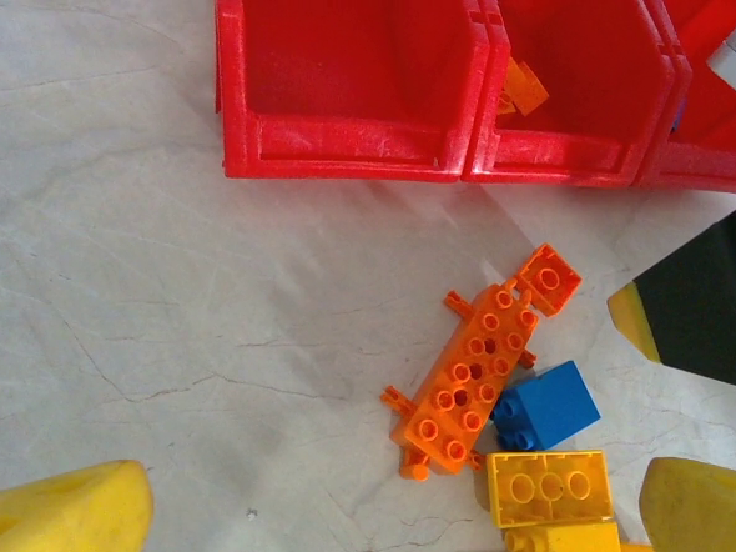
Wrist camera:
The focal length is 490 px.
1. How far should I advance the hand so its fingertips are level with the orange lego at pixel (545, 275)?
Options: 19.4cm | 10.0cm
19.4cm
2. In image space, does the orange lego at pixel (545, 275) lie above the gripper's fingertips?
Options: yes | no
yes
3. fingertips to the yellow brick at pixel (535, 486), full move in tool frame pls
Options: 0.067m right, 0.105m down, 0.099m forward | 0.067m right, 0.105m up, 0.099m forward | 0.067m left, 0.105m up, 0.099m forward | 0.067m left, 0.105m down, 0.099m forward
0.067m right, 0.105m down, 0.099m forward
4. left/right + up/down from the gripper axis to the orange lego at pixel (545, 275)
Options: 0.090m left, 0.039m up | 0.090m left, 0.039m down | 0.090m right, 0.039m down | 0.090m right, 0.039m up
0.090m right, 0.039m down
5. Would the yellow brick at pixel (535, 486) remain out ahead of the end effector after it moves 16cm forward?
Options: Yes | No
No
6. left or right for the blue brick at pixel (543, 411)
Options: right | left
right
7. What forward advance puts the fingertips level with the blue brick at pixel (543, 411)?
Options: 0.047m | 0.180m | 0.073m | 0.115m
0.115m
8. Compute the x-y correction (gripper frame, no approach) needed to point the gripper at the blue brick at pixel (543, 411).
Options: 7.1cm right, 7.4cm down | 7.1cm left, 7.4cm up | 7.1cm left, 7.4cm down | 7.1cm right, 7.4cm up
7.1cm right, 7.4cm down
